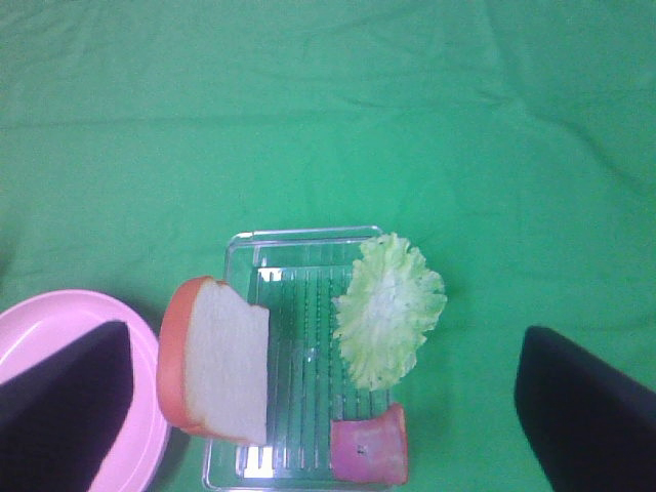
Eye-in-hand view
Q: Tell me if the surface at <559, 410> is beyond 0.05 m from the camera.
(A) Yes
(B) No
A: (A) Yes
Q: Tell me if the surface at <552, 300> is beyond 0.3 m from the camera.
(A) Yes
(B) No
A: (A) Yes
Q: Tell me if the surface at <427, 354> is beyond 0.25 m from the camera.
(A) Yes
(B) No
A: (A) Yes
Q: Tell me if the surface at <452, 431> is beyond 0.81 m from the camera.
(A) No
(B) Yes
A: (A) No
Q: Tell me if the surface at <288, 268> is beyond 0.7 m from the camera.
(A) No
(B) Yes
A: (A) No
